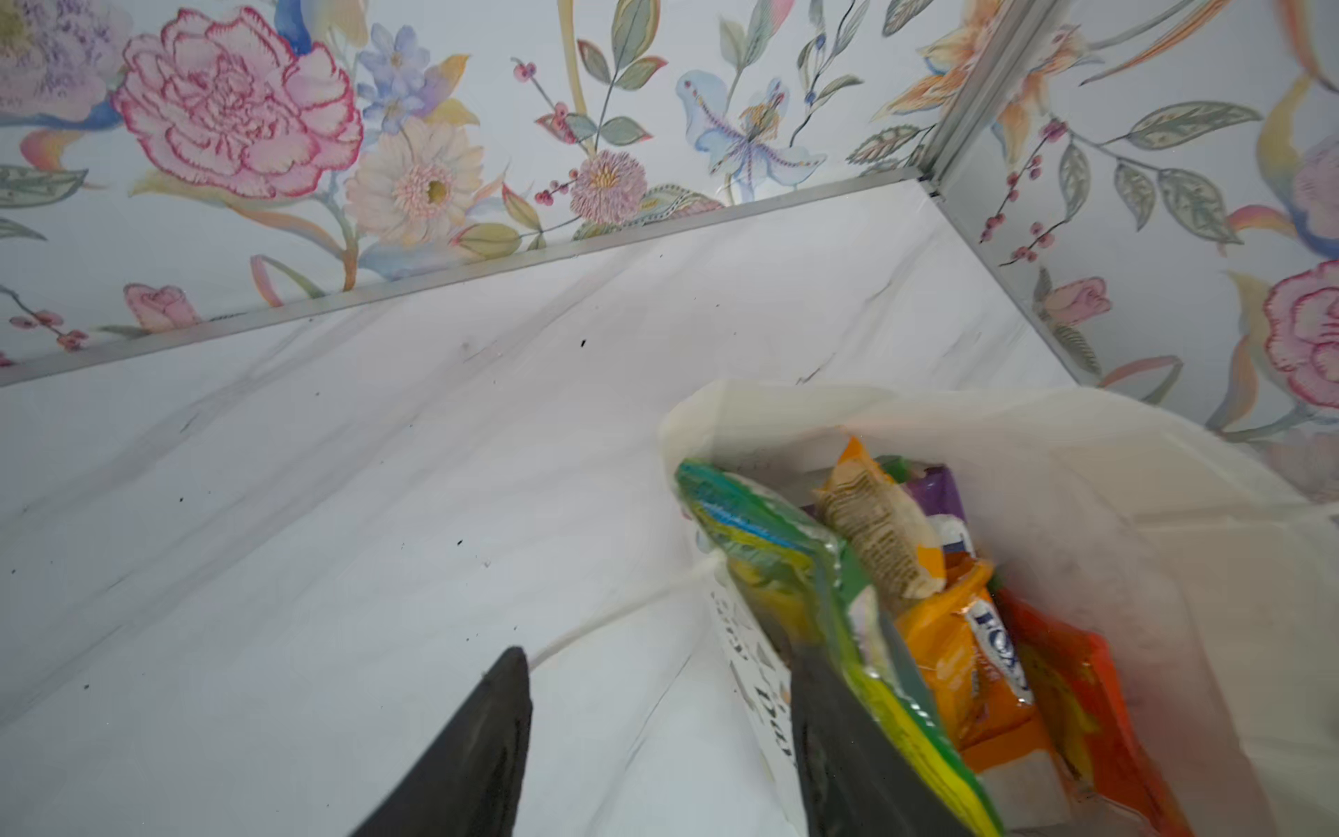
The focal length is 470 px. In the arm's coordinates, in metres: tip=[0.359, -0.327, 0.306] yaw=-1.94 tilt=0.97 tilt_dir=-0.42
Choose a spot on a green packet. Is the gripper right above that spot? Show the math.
Green packet: pixel (797, 570)
Spot straight below the gripper: (628, 681)
Error right in the picture ≈ 0.044 m
Error up in the picture ≈ 0.027 m
Picture right, in the arm's axes = (cos(yaw), sin(yaw)) = (cos(-1.94), sin(-1.94)) = (-0.361, -0.933)
Picture up, in the arm's axes = (-sin(yaw), cos(yaw)) = (0.933, -0.361)
Move = error right * picture right + error up * picture up = 0.044 * (-0.361, -0.933) + 0.027 * (0.933, -0.361) = (0.009, -0.051) m
Goal = tip + move = (0.359, -0.327) + (0.009, -0.051) = (0.368, -0.378) m
Length of the move = sqrt(0.009^2 + (-0.051)^2) = 0.052 m
Lined up (within 0.02 m)? 0.052 >= 0.02, so no
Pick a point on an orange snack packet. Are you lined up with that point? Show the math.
Orange snack packet: pixel (1067, 658)
Spot straight below the gripper: (628, 681)
Error right in the picture ≈ 0.176 m
Error up in the picture ≈ 0.007 m
Picture right, in the arm's axes = (cos(yaw), sin(yaw)) = (cos(-1.94), sin(-1.94)) = (-0.361, -0.933)
Picture up, in the arm's axes = (-sin(yaw), cos(yaw)) = (0.933, -0.361)
Move = error right * picture right + error up * picture up = 0.176 * (-0.361, -0.933) + 0.007 * (0.933, -0.361) = (-0.057, -0.167) m
Goal = tip + move = (0.359, -0.327) + (-0.057, -0.167) = (0.302, -0.494) m
Length of the move = sqrt((-0.057)^2 + (-0.167)^2) = 0.176 m
Lined up (within 0.02 m)? 0.176 >= 0.02, so no
